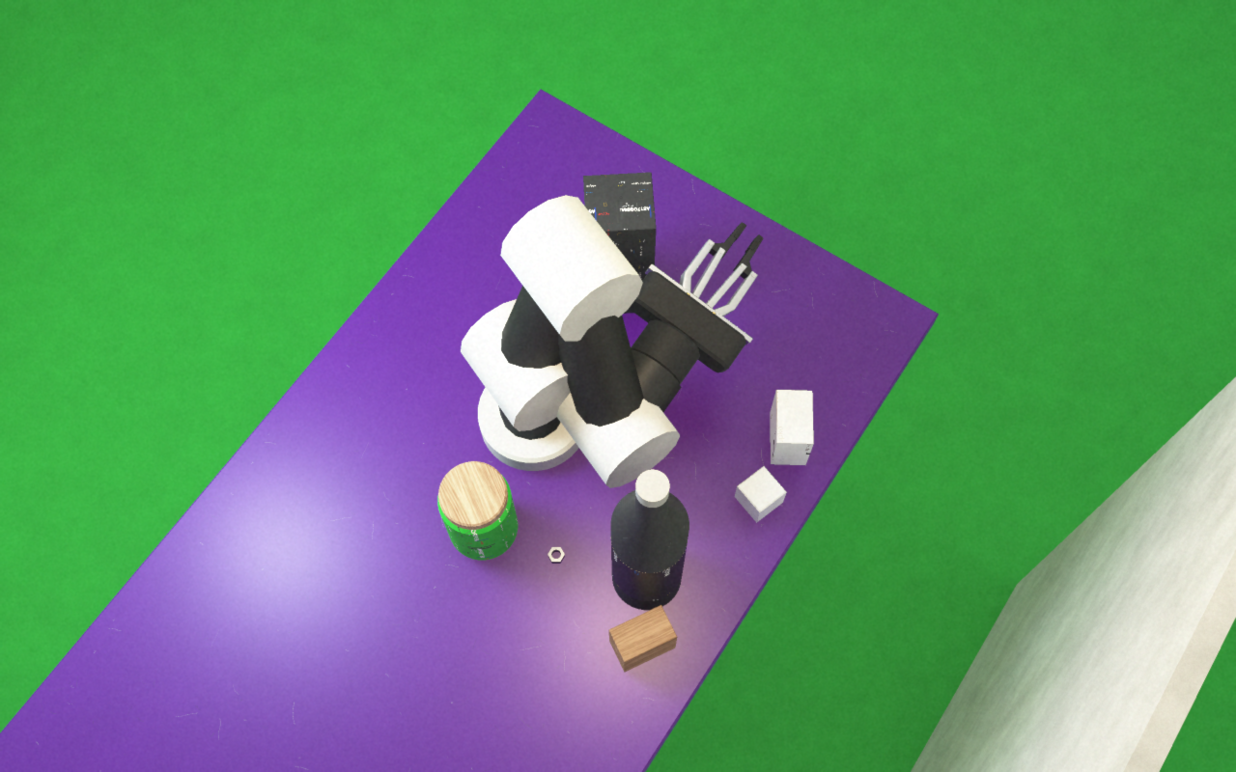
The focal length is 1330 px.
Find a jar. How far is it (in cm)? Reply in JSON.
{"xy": [478, 510], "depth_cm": 135.1}
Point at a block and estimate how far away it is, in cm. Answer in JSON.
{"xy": [642, 638], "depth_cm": 136.6}
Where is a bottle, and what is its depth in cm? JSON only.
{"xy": [649, 543], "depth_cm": 124.2}
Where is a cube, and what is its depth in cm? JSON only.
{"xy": [760, 494], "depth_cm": 144.4}
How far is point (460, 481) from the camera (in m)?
1.363
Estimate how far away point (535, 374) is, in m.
1.320
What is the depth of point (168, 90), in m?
2.488
